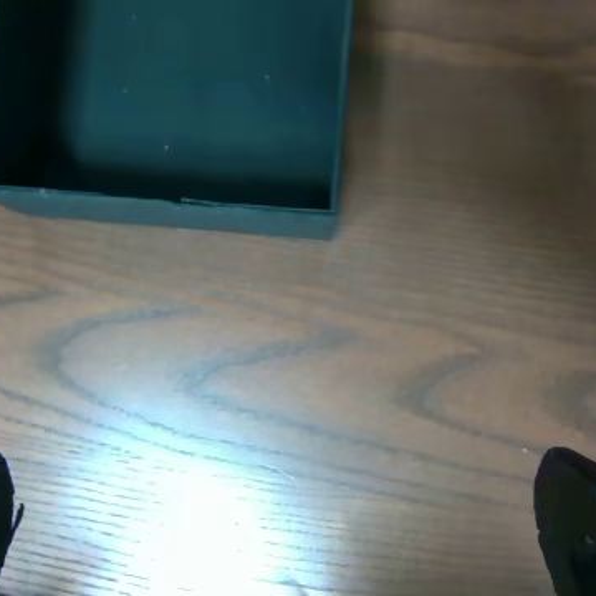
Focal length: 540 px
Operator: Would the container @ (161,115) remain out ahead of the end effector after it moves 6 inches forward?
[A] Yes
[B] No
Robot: A
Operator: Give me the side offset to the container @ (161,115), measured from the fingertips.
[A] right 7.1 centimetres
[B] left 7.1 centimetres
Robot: B
